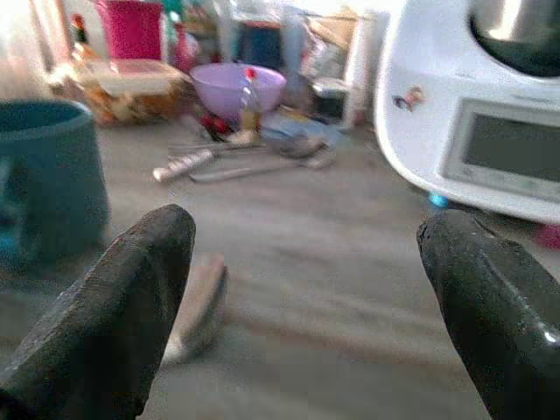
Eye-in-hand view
depth from camera for point (x=171, y=363) -> Depth: 17.7 centimetres.
depth from camera for point (x=430, y=172) -> Depth: 32.8 centimetres.
depth from camera for point (x=259, y=318) -> Depth: 20.7 centimetres.
depth from camera for point (x=431, y=116) -> Depth: 34.2 centimetres.
depth from camera for point (x=416, y=122) -> Depth: 34.5 centimetres.
depth from camera for point (x=511, y=350) -> Depth: 6.1 centimetres.
What depth does the camera see point (x=390, y=333) at? -> About 20.4 centimetres from the camera.
